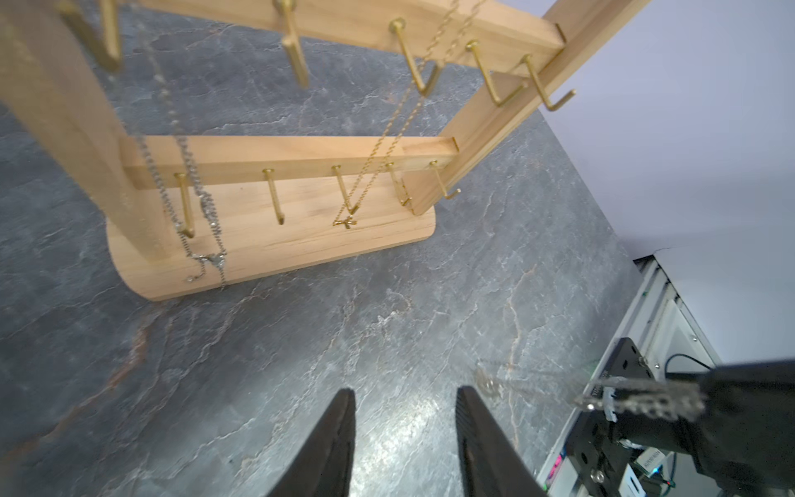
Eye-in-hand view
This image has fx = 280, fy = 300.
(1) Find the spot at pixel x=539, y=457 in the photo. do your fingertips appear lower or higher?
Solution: higher
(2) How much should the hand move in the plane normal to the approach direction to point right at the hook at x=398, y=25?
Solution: 0.1 centimetres to the left, then 11.0 centimetres up
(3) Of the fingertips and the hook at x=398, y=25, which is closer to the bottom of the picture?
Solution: the fingertips
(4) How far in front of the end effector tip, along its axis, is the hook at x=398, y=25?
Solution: 6.9 centimetres
